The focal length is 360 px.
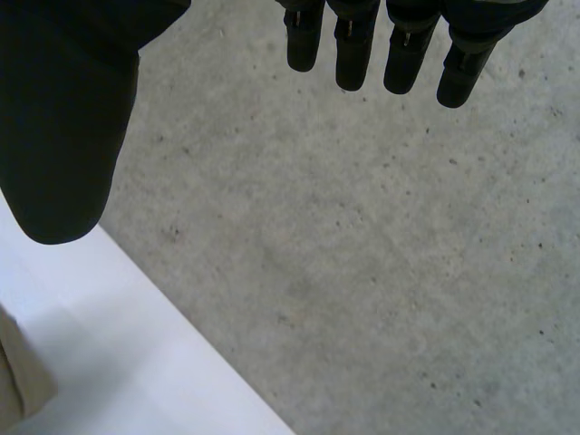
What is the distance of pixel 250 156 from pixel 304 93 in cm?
11.6

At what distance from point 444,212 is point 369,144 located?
147 millimetres

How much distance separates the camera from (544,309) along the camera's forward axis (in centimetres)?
52.7

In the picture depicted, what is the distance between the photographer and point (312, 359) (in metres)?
0.539

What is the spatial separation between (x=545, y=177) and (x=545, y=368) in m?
0.289

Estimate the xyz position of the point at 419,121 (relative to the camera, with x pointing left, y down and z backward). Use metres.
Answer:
(-0.187, -0.131, -0.502)

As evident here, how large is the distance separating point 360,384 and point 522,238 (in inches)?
12.74

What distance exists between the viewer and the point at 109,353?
34.8cm

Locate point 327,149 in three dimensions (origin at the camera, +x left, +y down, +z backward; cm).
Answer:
(-5.8, -9.2, -50.8)

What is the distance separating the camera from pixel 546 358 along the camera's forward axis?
0.534 meters

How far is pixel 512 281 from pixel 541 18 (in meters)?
0.370

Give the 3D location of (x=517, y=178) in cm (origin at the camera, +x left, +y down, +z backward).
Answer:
(-33.0, -5.1, -50.8)

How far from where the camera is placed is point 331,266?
525mm

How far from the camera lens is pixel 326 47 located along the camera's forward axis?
493mm

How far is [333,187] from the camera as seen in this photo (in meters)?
0.513

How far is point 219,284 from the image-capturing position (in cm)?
52.9

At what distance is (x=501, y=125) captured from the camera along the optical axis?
0.501 meters

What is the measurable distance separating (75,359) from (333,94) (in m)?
0.431
